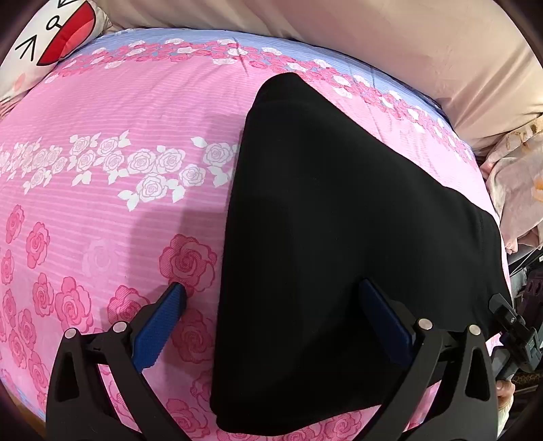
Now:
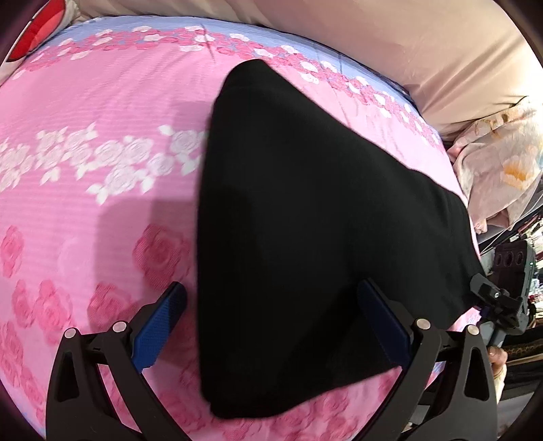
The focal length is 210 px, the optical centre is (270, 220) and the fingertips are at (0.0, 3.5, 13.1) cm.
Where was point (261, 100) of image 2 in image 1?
[293, 115]
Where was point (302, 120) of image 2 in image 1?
[335, 136]
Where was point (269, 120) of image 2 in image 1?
[302, 136]
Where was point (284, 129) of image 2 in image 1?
[317, 145]
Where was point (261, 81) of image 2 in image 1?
[294, 95]
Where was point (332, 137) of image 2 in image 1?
[365, 154]
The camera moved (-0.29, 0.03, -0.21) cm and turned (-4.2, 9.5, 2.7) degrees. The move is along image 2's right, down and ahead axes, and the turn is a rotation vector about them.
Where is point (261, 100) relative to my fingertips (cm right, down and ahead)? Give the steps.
Match in image 1: (293, 115)
Lens distortion: too large to triangulate
Estimated depth ≈ 12.8 cm
Right of the camera ≈ -0.7 cm
Down from the camera ≈ -8.3 cm
Offset = (right, down, depth) - fingertips = (-0.7, -8.3, 12.8) - (0.0, 3.5, 13.1) = (-0.7, -11.8, -0.3) cm
Between the fingers? no
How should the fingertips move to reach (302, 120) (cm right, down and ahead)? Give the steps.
Match in image 1: (335, 136)
Lens distortion: small
Corrected for the turn = (335, 136) rotated by (4.2, -9.5, -2.7) degrees = (296, 119)
Parallax in x = 296 - 302 = -6 px, too small to triangulate
Estimated depth ≈ 12.7 cm
Right of the camera ≈ 2.1 cm
Down from the camera ≈ -6.6 cm
Offset = (right, down, depth) - fingertips = (2.1, -6.6, 12.7) - (0.0, 3.5, 13.1) = (2.1, -10.1, -0.4) cm
Between the fingers? no
